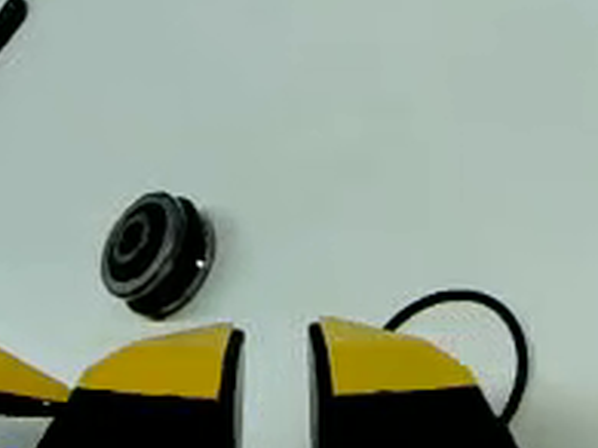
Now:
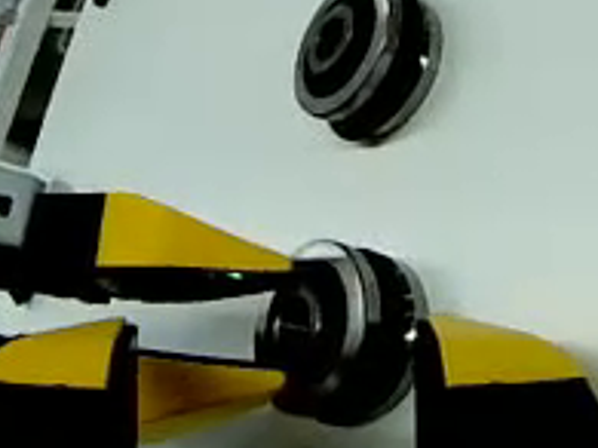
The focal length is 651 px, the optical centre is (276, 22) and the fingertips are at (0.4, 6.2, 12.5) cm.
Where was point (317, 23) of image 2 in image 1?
[122, 223]
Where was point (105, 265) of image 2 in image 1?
out of view
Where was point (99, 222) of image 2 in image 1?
out of view
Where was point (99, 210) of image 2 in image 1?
out of view
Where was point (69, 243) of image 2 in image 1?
out of view
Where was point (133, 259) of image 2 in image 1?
out of view
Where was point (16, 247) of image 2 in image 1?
out of view
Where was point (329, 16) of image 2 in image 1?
[132, 221]
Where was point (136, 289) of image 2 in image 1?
out of view
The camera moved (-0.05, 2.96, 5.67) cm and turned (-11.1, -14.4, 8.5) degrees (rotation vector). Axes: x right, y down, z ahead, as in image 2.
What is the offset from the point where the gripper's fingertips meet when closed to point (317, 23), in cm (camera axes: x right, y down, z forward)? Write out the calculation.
Same point in image 1: (122, 223)
Lens distortion: too large to triangulate
Depth by eye ≈ 18.5 cm
Right of the camera = (x - centre x) * depth / focal length = (317 - 276) * 18.5 / 651 = 1.2 cm
Down from the camera = (y - centre y) * depth / focal length = (23 - 22) * 18.5 / 651 = 0.0 cm
Offset = (right, down, depth) - fingertips = (1.2, 0.0, 18.5) - (0.4, 6.2, 12.5) = (0.8, -6.2, 6.0) cm
Would the fingertips close on that exact spot? no
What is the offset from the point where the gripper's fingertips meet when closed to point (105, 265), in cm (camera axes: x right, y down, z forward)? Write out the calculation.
Same point in image 1: out of view, so can't triangulate
Depth by eye ≈ 14.0 cm
Right of the camera ≈ -4.0 cm
Down from the camera ≈ 5.6 cm
Offset = (right, down, depth) - fingertips = (-4.0, 5.6, 14.0) - (0.4, 6.2, 12.5) = (-4.4, -0.6, 1.5) cm
Would the fingertips close on that exact spot? maybe
